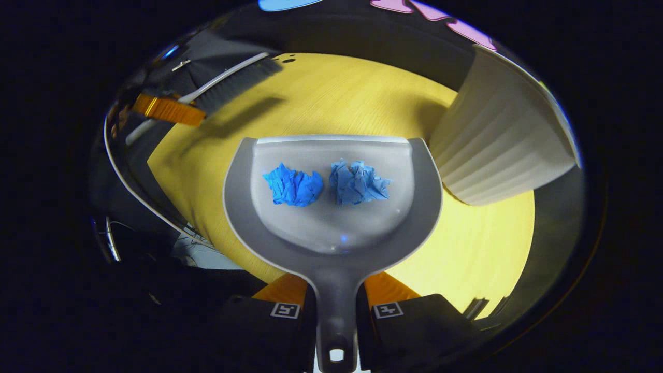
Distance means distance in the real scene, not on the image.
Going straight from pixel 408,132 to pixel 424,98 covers 14.6 cm.
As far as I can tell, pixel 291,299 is 7.5 cm from the camera.
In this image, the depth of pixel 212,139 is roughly 22.5 cm.
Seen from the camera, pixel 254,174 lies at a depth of 16.8 cm.
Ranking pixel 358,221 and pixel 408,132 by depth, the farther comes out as pixel 408,132.
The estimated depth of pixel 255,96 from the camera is 25.7 cm.
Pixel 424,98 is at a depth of 25.3 cm.
